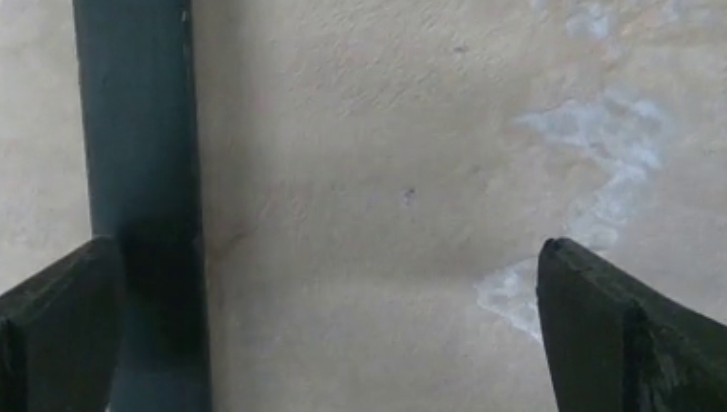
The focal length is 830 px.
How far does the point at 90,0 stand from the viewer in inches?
6.10

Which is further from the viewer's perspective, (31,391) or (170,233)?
(170,233)

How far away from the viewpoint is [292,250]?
0.576ft

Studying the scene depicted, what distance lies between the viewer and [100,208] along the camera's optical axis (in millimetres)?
165

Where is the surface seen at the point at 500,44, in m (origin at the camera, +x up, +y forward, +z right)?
(0.032, 0.166, 0.027)

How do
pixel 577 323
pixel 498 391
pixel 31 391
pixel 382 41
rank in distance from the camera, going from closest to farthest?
1. pixel 31 391
2. pixel 577 323
3. pixel 382 41
4. pixel 498 391

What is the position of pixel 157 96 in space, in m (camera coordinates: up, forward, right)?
(0.021, 0.160, -0.040)

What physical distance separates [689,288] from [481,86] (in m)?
0.065

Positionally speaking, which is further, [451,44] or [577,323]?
[451,44]

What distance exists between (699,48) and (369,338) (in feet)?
0.300

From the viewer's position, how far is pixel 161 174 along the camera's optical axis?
0.163 m

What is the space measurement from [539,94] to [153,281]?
0.087 metres

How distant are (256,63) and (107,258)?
5.1 centimetres

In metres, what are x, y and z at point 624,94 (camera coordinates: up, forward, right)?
(0.023, 0.170, 0.053)

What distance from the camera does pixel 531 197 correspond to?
0.574 feet

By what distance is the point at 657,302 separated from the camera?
4.41 inches

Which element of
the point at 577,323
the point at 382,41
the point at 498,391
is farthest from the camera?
the point at 498,391

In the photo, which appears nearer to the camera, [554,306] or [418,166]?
[554,306]

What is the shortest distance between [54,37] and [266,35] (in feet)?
0.138

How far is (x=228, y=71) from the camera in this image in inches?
6.48

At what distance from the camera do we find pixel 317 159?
17.0cm

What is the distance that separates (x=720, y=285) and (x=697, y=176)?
0.084 feet

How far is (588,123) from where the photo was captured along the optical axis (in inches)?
6.74
